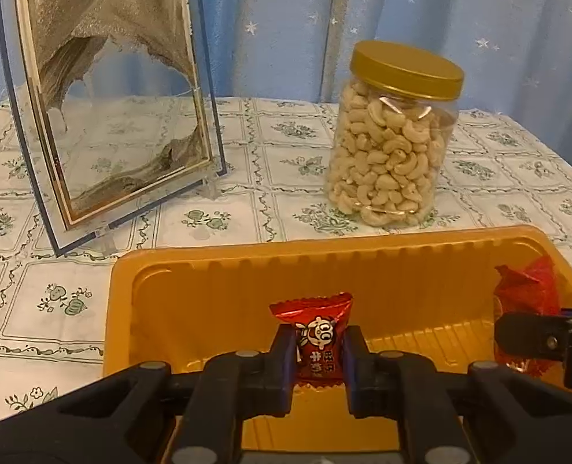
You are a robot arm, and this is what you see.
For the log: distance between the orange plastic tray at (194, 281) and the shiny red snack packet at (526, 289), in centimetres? 16.5 centimetres
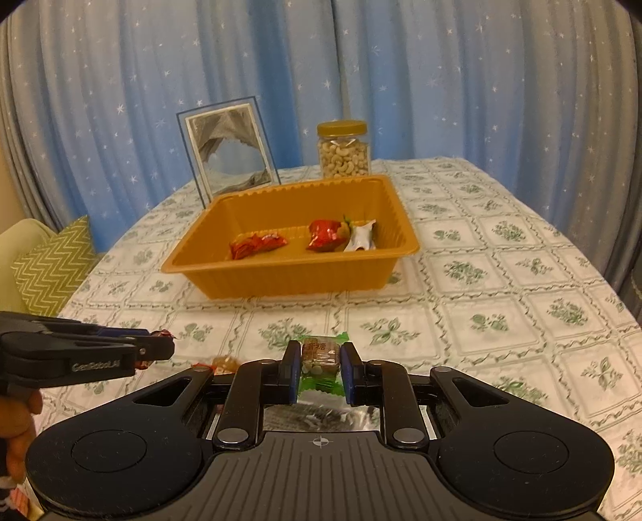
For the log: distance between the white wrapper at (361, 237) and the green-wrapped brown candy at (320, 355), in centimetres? 26.4 centimetres
